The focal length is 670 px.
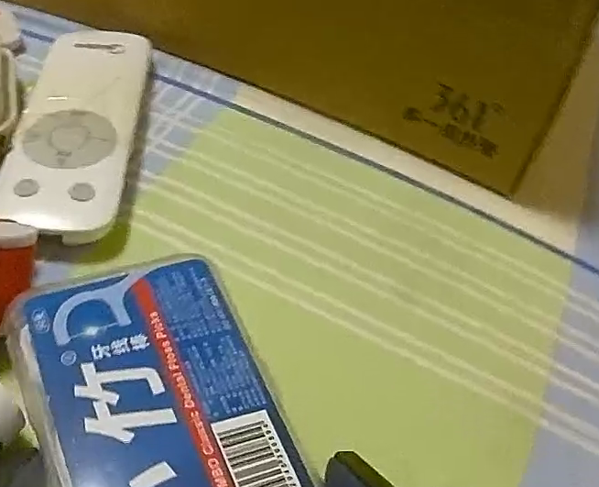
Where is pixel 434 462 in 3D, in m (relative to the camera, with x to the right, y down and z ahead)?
(0.039, 0.060, 0.182)

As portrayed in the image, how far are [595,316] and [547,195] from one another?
0.059 m

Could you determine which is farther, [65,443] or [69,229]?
[69,229]

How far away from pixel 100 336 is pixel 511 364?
5.07 inches

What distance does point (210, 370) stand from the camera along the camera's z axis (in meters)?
0.152

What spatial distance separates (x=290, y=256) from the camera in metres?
0.223

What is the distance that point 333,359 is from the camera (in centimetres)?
19.9

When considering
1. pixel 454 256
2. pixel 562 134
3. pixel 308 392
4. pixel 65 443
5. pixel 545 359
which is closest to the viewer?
pixel 65 443

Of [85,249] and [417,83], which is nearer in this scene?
[85,249]

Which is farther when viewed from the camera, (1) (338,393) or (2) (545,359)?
(2) (545,359)

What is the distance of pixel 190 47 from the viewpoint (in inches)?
10.80

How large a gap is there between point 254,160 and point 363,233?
1.91 inches

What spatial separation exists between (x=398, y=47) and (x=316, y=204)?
0.209 ft

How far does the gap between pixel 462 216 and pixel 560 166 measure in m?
0.068

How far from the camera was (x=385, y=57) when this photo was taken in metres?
0.241

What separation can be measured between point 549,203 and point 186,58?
0.160 meters

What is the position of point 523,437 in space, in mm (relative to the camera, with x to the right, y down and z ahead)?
(69, 56, 193)

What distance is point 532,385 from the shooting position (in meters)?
0.206

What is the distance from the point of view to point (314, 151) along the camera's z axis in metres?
0.258

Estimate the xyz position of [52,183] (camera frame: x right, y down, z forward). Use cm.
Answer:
(-7.7, -2.0, 20.6)

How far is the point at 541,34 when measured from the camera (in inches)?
8.23

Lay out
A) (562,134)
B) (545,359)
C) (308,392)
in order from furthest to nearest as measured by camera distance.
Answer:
(562,134) > (545,359) > (308,392)

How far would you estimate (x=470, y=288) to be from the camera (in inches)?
8.97
